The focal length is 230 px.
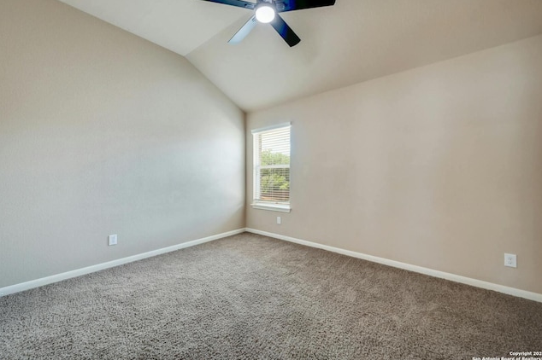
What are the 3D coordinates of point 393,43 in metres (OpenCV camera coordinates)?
(1.32, -1.47, 2.46)

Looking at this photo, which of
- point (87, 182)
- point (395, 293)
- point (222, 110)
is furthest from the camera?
point (222, 110)

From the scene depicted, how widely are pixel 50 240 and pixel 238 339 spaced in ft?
7.54

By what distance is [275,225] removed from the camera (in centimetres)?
409

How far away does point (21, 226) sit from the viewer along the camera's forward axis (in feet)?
7.40

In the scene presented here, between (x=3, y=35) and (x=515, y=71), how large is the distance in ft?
15.7

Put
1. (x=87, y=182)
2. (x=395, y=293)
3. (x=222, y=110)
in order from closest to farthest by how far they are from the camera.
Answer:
(x=395, y=293) → (x=87, y=182) → (x=222, y=110)

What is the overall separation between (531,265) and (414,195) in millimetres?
1090

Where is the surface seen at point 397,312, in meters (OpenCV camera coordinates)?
(1.04, 1.08, 1.86)

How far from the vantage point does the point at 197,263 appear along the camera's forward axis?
2.96 metres

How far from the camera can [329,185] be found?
11.1 feet

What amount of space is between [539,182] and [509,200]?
248mm

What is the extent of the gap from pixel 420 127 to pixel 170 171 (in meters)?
3.32

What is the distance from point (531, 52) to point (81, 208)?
4759 millimetres

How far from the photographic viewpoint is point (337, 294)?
216cm

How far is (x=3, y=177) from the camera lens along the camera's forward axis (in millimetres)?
2164

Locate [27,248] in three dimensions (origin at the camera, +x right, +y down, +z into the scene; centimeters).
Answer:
(-241, 68, 229)

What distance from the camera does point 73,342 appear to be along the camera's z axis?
5.05ft

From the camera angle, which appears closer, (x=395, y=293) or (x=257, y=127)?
(x=395, y=293)

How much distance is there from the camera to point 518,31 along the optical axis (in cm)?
205

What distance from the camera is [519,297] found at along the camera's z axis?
2093 millimetres

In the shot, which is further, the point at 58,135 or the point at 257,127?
the point at 257,127

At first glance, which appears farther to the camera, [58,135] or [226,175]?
[226,175]
